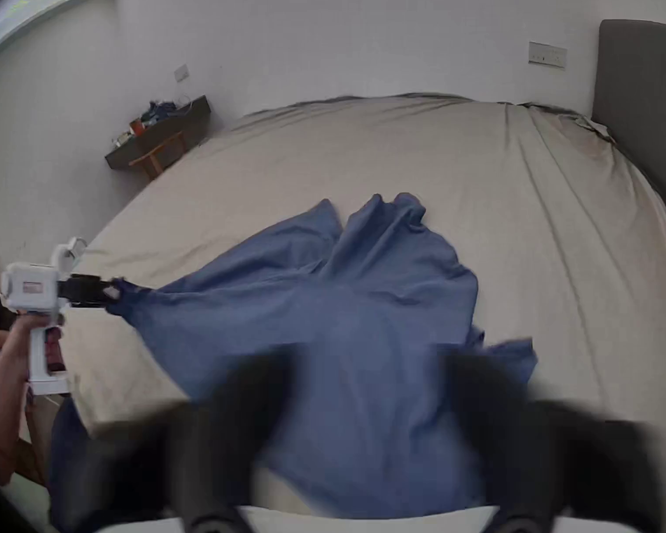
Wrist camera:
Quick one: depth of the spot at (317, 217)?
44 centimeters.
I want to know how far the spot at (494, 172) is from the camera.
43 centimeters.
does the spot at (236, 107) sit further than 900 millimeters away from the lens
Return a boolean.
True
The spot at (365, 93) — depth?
101 centimeters.
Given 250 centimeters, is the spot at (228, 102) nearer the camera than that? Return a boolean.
True
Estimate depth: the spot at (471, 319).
25 centimeters.
